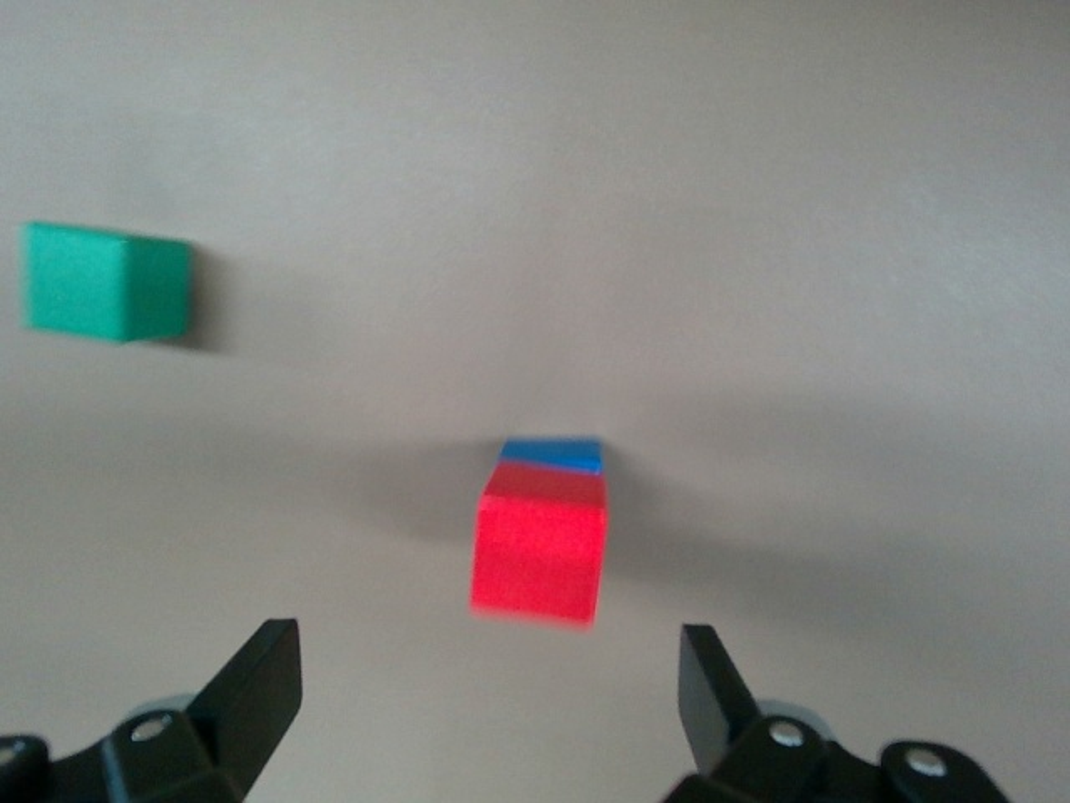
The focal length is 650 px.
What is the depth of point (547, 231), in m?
0.323
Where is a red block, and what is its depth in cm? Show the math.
Position in the image: (539, 552)
Edge pixels: (529, 616), (549, 469)
Apparent size = sqrt((549 - 529)**2 + (616 - 469)**2) = 148 px
True size ~ 6.3 cm
Distance from the camera = focal length * true size / apparent size = 650 * 6.3 / 148 = 27.7 cm
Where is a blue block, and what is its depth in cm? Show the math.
Position in the image: (554, 452)
Edge pixels: (503, 446), (601, 457)
Apparent size = sqrt((601 - 503)**2 + (457 - 446)**2) = 99 px
True size ~ 5.1 cm
Distance from the camera = focal length * true size / apparent size = 650 * 5.1 / 99 = 33.5 cm
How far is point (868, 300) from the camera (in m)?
0.318
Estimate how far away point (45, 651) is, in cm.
39.1
